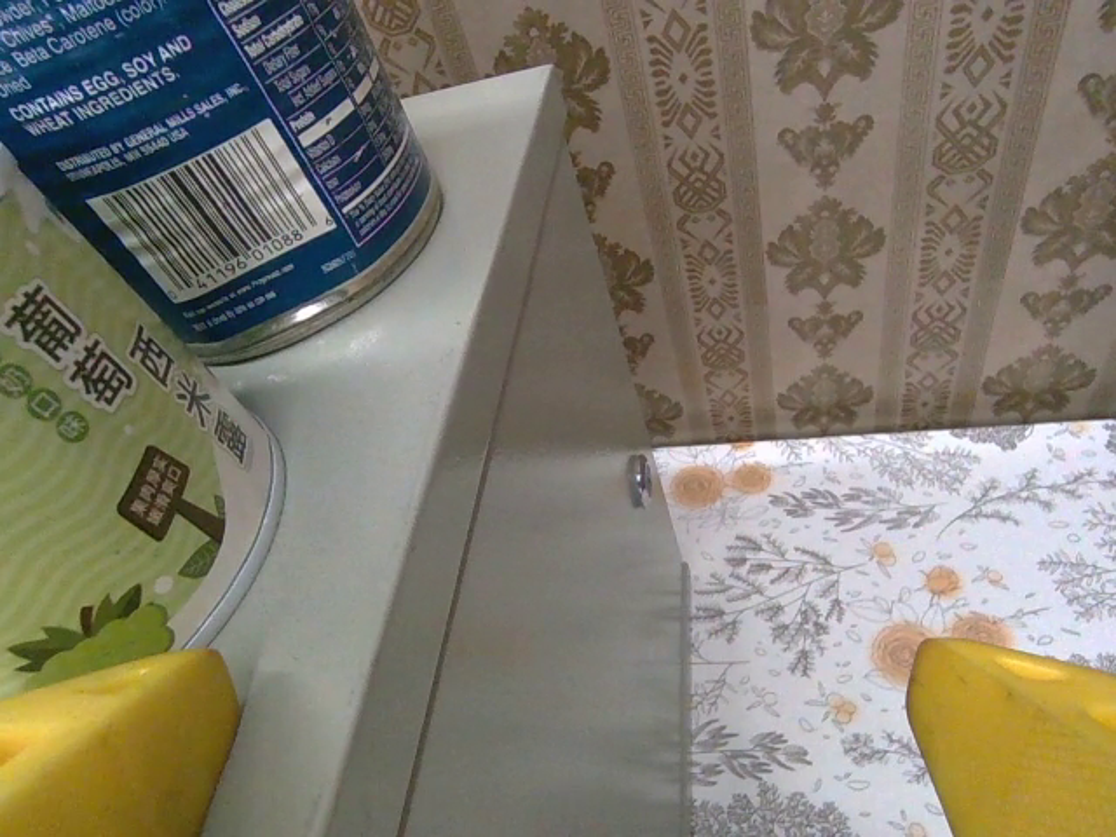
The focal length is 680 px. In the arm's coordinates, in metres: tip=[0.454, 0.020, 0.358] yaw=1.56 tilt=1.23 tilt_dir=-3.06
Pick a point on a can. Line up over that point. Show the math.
Can: pixel (227, 143)
Where the gripper would land: below the image
Gap right in the image ≈ -0.049 m
Gap up in the image ≈ 0.082 m
Image right, in the arm's axes = (cos(yaw), sin(yaw)) = (cos(1.56), sin(1.56)) = (0.011, 1.000)
Image up, in the arm's axes = (-sin(yaw), cos(yaw)) = (-1.000, 0.011)
Move = gap right · image right + gap up · image up = -0.049 · (0.011, 1.000) + 0.082 · (-1.000, 0.011) = (-0.083, -0.048) m
New position = tip + move = (0.454, 0.020) + (-0.083, -0.048) = (0.371, -0.028) m
Distance to move = √((-0.083)² + (-0.048)²) = 0.096 m
Lined up to begin with (within 0.02 m)? 0.096 ≥ 0.02, so no
